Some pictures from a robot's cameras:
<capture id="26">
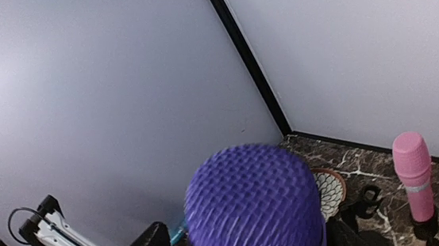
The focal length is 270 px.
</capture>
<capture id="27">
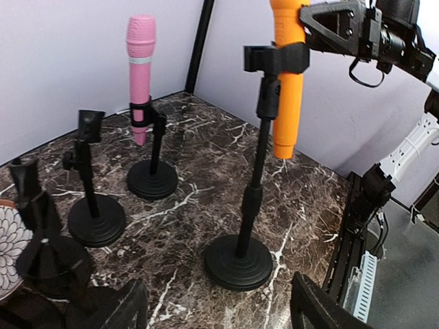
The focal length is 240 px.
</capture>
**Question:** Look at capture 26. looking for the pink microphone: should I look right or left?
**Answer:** Right.

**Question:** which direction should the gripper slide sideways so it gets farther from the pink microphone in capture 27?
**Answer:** Right.

